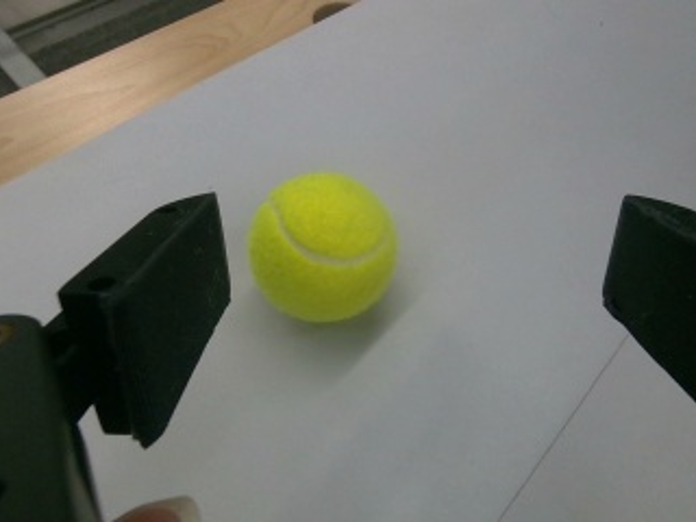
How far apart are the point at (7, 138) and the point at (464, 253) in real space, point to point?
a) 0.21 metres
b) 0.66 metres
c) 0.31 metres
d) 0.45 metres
c
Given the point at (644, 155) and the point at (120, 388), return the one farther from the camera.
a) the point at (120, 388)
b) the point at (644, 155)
b
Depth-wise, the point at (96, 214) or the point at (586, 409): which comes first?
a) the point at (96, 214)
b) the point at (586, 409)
b
